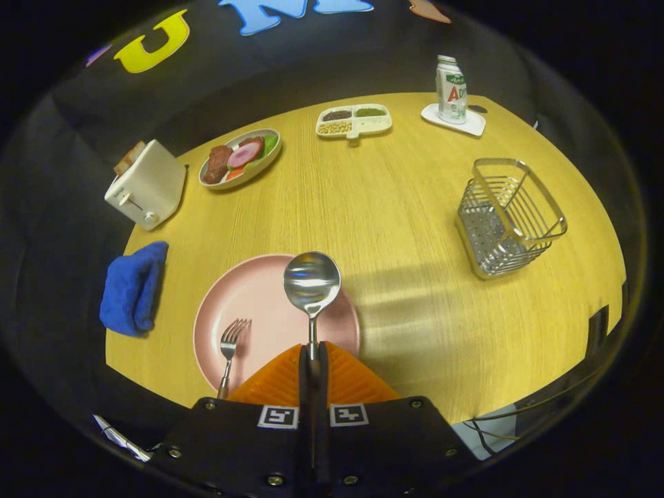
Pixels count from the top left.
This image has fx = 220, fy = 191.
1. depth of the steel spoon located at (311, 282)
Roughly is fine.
15 centimeters
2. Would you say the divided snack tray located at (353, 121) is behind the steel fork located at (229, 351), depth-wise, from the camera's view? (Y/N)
Y
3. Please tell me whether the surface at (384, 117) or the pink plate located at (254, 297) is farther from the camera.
the surface at (384, 117)
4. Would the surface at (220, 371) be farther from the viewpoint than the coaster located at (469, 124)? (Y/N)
N
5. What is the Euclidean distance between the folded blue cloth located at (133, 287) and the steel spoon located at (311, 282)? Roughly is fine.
32 centimeters
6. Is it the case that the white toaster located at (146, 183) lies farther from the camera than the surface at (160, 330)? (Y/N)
Y
